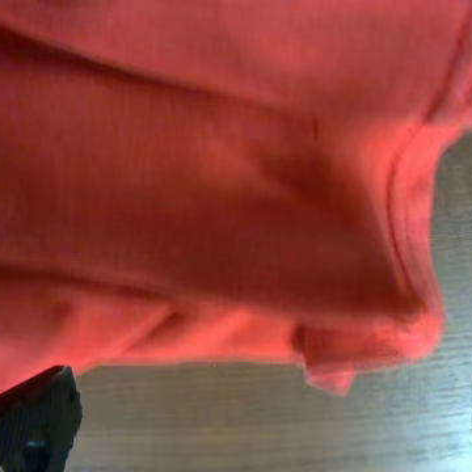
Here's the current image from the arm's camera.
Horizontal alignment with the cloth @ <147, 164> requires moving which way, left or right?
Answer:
Left
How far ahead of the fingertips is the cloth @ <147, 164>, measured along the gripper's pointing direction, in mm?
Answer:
Around 63 mm
